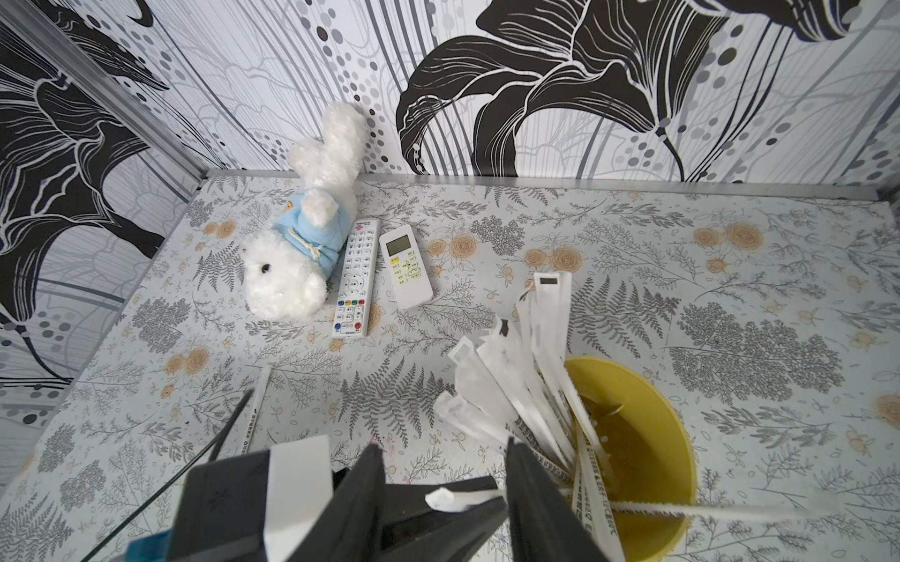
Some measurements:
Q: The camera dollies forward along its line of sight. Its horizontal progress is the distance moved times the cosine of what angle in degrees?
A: 61 degrees
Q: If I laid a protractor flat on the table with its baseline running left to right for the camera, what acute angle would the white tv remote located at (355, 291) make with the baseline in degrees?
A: 88 degrees
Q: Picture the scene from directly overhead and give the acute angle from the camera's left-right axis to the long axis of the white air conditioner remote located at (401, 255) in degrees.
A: 71 degrees
